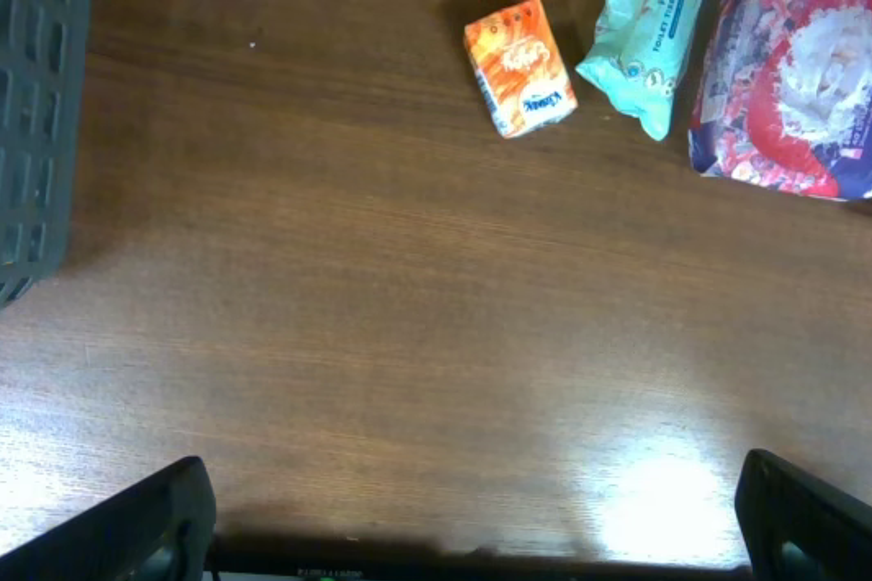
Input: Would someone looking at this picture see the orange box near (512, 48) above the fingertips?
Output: yes
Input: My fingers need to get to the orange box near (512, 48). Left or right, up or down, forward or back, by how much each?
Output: right by 2.2 cm, up by 6.5 cm, forward by 30.6 cm
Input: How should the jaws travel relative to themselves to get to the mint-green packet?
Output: right by 10.0 cm, up by 5.7 cm, forward by 29.9 cm
